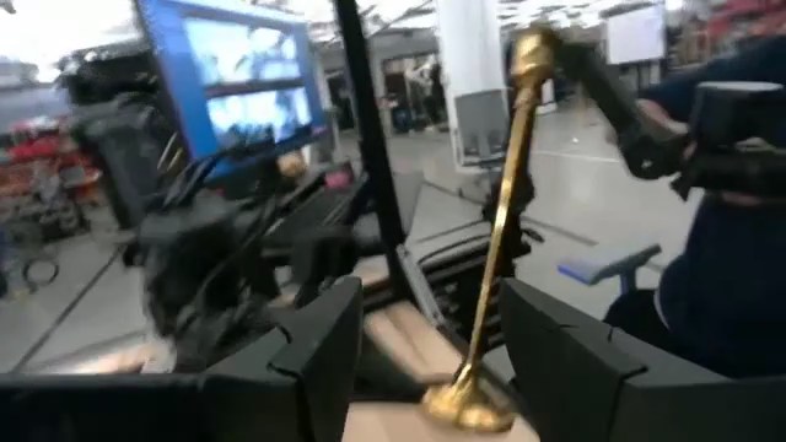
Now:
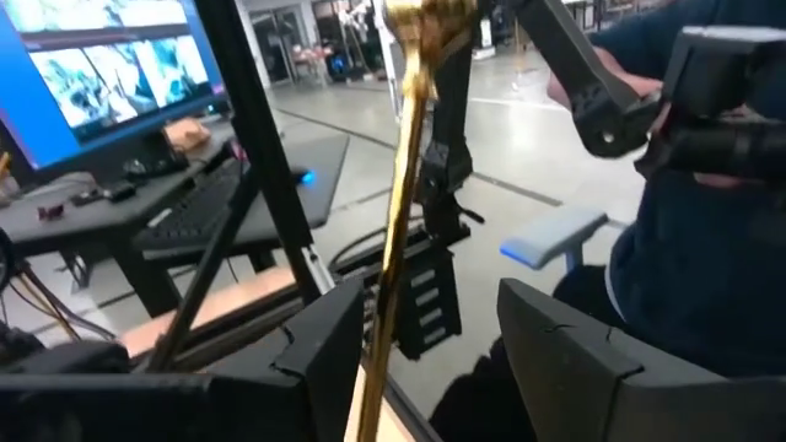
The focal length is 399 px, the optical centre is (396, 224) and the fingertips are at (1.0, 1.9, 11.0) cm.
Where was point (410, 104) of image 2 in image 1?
[524, 113]
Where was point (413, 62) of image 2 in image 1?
[528, 88]
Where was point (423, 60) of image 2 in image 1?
[533, 88]
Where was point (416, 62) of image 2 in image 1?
[531, 88]
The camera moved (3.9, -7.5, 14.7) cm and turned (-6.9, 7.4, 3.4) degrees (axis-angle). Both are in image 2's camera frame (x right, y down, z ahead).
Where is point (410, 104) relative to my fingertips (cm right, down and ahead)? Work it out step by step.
Match in image 1: (524, 113)
Lens distortion: small
Corrected for the turn = (524, 113) rotated by (6.9, -7.4, -3.4) degrees = (465, 58)
Shift in x = 465 − 410 = 55 px
Pixels from centre = 465 − 396 = 69 px
Depth = (focal length × move right − pixels from centre × move ahead) ÷ shift = (399 × 3.9 − 69 × 14.7) ÷ 55 = (1556.1 − 1014.3) ÷ 55 = 541.8 ÷ 55 = 9.9 cm
Right of the camera = (x − centre x) × depth ÷ focal length = (410 − 396) × 9.9 ÷ 399 = 0.3 cm
Down from the camera = (y − centre y) × depth ÷ focal length = (104 − 224) × 9.9 ÷ 399 = -3.0 cm
Offset = (right, down, depth) − fingertips = (0.3, -3.0, 9.9) − (1.0, 1.9, 11.0) = (-0.7, -4.9, -1.1) cm
Would the fingertips close on that exact spot? no
